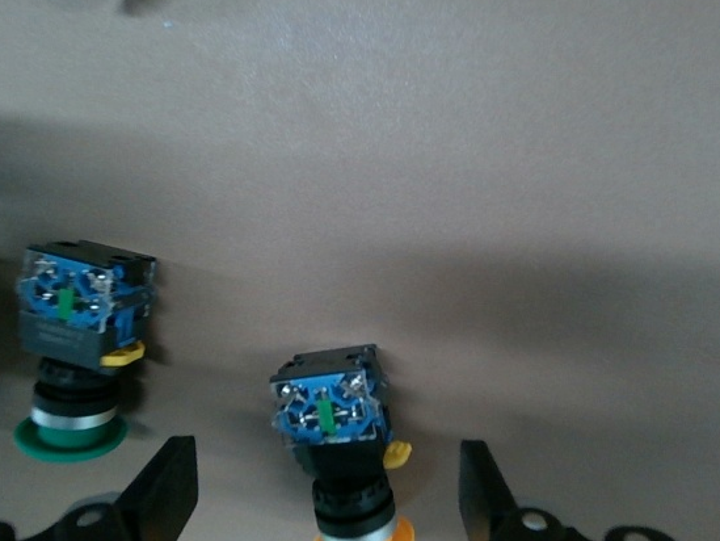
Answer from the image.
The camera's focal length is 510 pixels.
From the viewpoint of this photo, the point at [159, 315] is 21 cm away.
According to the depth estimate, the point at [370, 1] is 17 cm from the camera.
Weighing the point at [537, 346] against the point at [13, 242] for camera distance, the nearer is the point at [537, 346].
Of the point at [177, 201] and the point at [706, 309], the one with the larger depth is the point at [177, 201].
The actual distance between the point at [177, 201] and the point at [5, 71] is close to 9 cm.
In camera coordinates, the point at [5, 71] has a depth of 20 cm.
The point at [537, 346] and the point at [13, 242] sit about 21 cm from each other.
